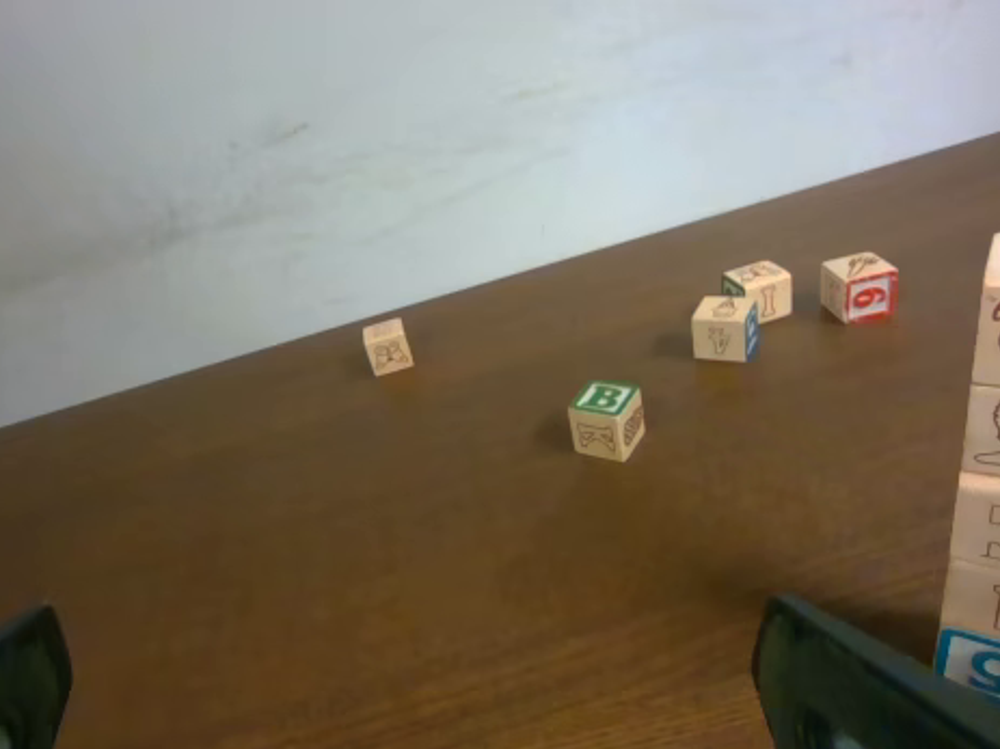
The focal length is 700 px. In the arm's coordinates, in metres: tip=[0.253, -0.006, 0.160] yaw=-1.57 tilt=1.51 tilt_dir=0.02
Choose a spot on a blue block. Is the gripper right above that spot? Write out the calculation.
Blue block: at (988, 665)
Spot straight below the gripper: below the image
Offset right in the image ≈ 0.148 m
Offset up in the image ≈ 0.084 m
Image right, in the arm's axes = (cos(yaw), sin(yaw)) = (cos(-1.57), sin(-1.57)) = (0.001, -1.000)
Image up, in the arm's axes = (-sin(yaw), cos(yaw)) = (1.000, 0.001)
Move = offset right · image right + offset up · image up = 0.148 · (0.001, -1.000) + 0.084 · (1.000, 0.001) = (0.084, -0.148) m
Target = tip + move = (0.253, -0.006) + (0.084, -0.148) = (0.337, -0.154) m
Distance to move = √(0.084² + (-0.148)²) = 0.170 m
Lined up (within 0.02 m)? 0.170 ≥ 0.02, so no
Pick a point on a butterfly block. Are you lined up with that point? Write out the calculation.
Butterfly block: at (603, 411)
Spot straight below the gripper: below the image
Offset right in the image ≈ 0.064 m
Offset up in the image ≈ 0.251 m
Image right, in the arm's axes = (cos(yaw), sin(yaw)) = (cos(-1.57), sin(-1.57)) = (0.001, -1.000)
Image up, in the arm's axes = (-sin(yaw), cos(yaw)) = (1.000, 0.001)
Move = offset right · image right + offset up · image up = 0.064 · (0.001, -1.000) + 0.251 · (1.000, 0.001) = (0.251, -0.064) m
Target = tip + move = (0.253, -0.006) + (0.251, -0.064) = (0.504, -0.070) m
Distance to move = √(0.251² + (-0.064)²) = 0.259 m
Lined up (within 0.02 m)? 0.259 ≥ 0.02, so no
